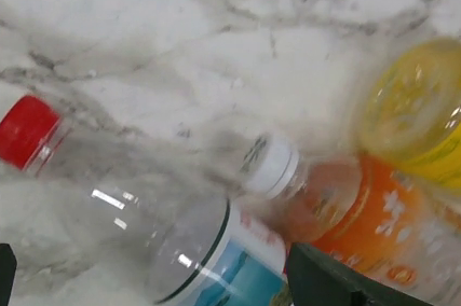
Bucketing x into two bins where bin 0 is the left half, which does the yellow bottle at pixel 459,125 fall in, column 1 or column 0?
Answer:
column 1
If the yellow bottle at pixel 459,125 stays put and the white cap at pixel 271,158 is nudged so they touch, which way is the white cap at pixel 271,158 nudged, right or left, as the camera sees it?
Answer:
right
